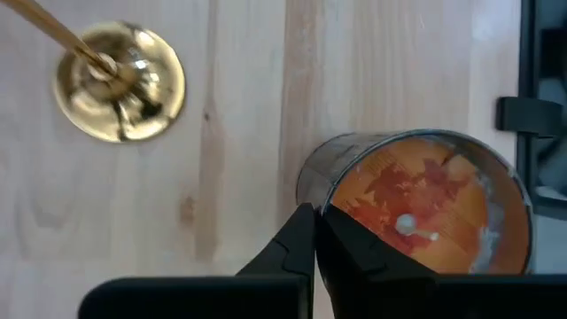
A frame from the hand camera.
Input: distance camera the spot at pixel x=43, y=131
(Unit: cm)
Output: Roughly 15.7cm from the viewpoint.
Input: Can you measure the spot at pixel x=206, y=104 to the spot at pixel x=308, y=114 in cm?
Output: ~6.5cm
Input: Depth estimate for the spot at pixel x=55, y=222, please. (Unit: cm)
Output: Roughly 15.8cm from the viewpoint.
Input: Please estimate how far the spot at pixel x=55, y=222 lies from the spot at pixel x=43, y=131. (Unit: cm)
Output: About 5.1cm apart.
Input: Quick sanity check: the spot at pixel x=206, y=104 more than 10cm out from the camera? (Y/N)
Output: Y
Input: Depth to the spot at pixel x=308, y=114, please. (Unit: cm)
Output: Looks like 18.9cm.
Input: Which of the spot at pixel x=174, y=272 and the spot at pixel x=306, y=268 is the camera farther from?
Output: The spot at pixel x=174, y=272 sits farther back.
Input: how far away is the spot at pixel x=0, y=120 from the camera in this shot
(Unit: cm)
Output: Somewhere near 15.3cm.
